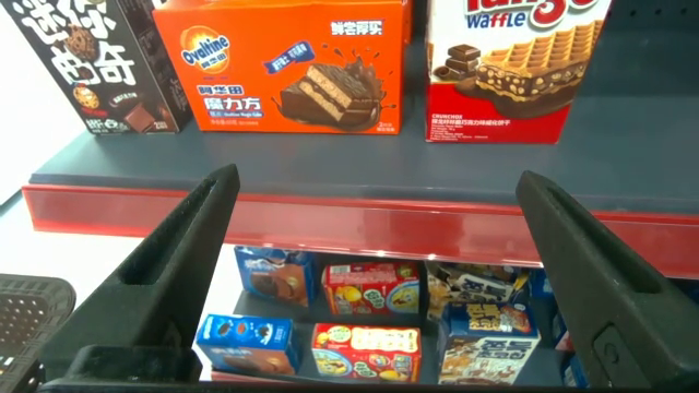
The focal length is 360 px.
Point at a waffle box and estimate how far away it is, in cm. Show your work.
Location: (510, 47)
Edges: (429, 72), (584, 72)
Size in pixels = 584 - 429 = 155 px
Physical size ≈ 9.6 cm
Depth = focal length · physical size / size in pixels = 360 · 9.6 / 155 = 22.3 cm
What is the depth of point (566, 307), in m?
0.097
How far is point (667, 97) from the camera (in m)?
0.298
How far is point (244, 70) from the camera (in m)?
0.266
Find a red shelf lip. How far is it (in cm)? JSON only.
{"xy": [416, 229], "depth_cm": 24.3}
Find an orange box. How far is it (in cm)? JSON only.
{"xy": [287, 63], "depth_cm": 25.6}
